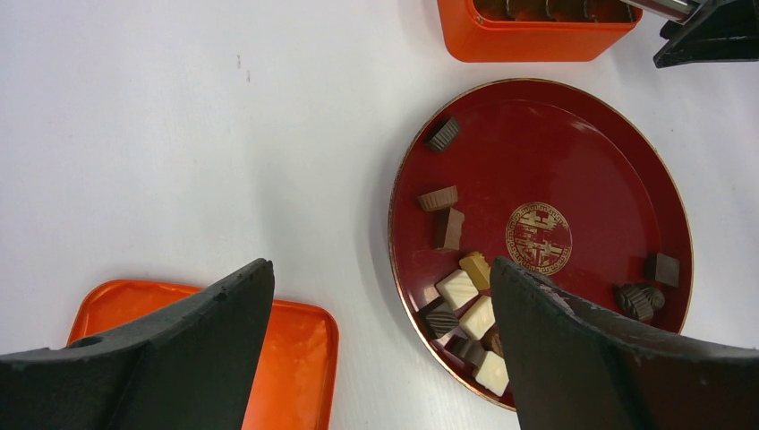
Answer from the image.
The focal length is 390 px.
Operator: Considering only the image, should the red plate @ (549, 159) be slid left or right to align with the gripper?
Robot: left
Operator: Say right or left: which way should the round tan emblem move to be centred horizontally in this photo?
Robot: left
Operator: are my fingertips right of the orange compartment box @ (483, 39)?
Robot: No.
Operator: The round tan emblem is the goal: which vertical direction on screen gets the red plate @ (549, 159) there?
Robot: down
Operator: On the screen, to get to the orange compartment box @ (483, 39), which vertical direction does the round tan emblem need to take?
Robot: up
